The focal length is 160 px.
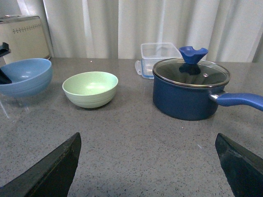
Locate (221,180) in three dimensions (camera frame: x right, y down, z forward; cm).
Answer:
(13.2, 11.8, 23.7)

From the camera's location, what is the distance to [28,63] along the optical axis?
0.439 meters

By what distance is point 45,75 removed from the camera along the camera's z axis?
37.8 centimetres

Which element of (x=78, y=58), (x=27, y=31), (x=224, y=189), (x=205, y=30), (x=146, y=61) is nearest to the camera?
(x=224, y=189)

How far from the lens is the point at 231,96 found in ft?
0.945

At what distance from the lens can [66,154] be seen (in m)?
0.079

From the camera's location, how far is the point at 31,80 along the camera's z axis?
35.3cm

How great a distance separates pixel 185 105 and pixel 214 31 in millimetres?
510

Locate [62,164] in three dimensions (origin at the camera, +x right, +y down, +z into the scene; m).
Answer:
(-0.032, 0.030, 0.076)

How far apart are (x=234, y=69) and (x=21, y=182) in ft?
2.441

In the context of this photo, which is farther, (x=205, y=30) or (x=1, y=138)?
(x=205, y=30)

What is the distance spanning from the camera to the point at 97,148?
11.46 inches

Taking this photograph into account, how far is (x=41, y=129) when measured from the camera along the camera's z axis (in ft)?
1.103

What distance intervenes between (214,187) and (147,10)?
25.60 inches

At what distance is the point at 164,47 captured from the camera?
2.303ft

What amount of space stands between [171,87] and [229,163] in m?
0.253

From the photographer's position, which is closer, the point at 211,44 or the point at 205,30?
the point at 205,30
